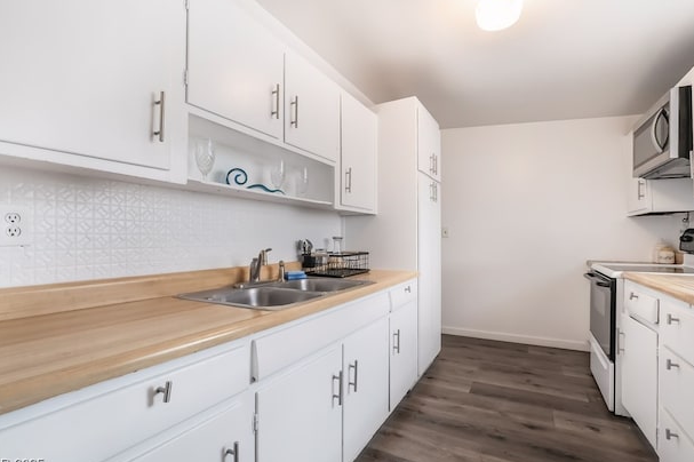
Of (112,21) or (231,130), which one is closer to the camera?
(112,21)

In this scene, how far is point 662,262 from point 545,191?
1131 mm

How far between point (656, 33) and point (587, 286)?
224 cm

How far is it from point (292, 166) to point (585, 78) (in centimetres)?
238

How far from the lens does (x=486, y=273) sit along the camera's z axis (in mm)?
3779

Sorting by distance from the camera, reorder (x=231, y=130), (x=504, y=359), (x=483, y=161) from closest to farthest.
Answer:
(x=231, y=130) < (x=504, y=359) < (x=483, y=161)

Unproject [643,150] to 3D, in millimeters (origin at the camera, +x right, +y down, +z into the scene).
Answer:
(2266, -616, 2628)

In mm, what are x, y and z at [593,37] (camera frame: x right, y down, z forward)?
(1537, -1206, 2144)

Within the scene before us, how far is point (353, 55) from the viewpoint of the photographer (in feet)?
7.76

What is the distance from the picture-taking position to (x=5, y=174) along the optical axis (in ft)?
3.27

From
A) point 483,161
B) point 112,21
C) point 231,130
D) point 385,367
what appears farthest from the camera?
point 483,161

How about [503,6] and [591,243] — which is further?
[591,243]

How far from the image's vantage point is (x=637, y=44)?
220 cm

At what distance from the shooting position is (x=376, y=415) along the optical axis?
5.97 feet

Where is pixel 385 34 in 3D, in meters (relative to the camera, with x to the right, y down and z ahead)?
(0.24, -1.22, 2.14)

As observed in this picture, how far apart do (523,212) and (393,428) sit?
2.68 m

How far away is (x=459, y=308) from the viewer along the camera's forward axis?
387cm

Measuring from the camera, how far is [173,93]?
1.15 meters

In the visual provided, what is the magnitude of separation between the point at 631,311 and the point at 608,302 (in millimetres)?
254

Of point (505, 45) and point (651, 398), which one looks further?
point (505, 45)

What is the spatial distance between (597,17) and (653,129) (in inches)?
35.0

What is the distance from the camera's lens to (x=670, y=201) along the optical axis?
2.67 m

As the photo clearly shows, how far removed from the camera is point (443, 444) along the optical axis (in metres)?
1.83
